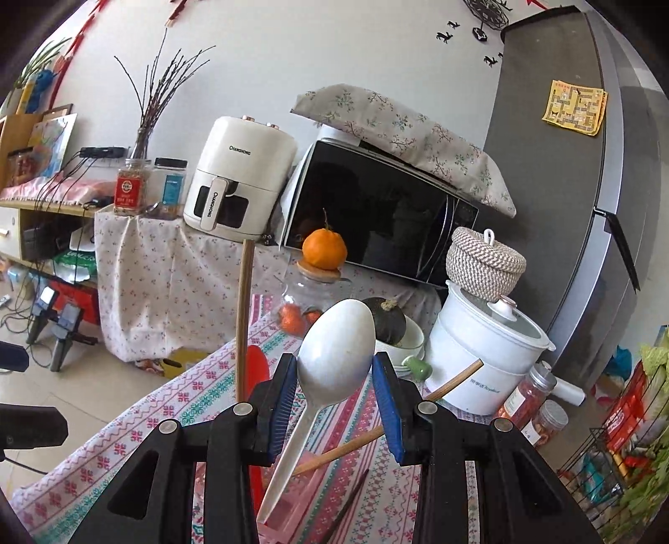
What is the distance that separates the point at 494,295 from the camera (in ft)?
1.37

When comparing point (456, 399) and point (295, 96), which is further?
point (295, 96)

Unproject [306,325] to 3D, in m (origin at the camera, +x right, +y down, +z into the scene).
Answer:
(-0.056, 0.059, 0.487)

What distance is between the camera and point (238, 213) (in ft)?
1.76

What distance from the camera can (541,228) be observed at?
528mm

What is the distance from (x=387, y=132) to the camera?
445 millimetres

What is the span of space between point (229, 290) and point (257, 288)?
0.228 feet

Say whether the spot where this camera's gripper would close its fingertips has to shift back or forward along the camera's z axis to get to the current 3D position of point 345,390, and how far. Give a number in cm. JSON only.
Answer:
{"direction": "back", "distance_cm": 1.8}

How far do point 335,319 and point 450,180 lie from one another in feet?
1.78

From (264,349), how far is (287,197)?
1.143ft

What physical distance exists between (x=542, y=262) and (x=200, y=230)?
880mm

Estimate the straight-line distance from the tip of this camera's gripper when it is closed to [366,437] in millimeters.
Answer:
50

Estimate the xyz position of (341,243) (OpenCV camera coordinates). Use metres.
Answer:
(0.009, -0.089, 0.446)

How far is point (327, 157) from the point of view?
46.8 cm

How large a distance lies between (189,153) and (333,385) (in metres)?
0.86

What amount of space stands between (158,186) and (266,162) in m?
0.28

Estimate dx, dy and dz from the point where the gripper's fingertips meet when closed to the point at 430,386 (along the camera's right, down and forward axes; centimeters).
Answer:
(16.9, 13.1, 29.8)

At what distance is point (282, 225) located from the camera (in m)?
0.59

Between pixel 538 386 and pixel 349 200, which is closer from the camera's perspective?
pixel 538 386

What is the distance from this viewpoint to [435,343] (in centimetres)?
43.4

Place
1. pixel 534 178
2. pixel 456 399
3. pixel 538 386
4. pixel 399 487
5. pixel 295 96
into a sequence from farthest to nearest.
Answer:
pixel 295 96
pixel 534 178
pixel 456 399
pixel 538 386
pixel 399 487

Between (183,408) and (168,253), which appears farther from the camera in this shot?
(168,253)

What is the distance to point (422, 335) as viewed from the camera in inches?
17.96

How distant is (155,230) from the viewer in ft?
1.62

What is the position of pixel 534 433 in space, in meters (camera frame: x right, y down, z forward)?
(0.297, 0.208, 0.258)

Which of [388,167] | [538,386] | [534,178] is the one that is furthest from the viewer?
[534,178]

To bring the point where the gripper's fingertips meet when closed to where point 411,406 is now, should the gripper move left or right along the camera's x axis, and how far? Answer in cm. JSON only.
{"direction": "right", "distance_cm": 2.4}
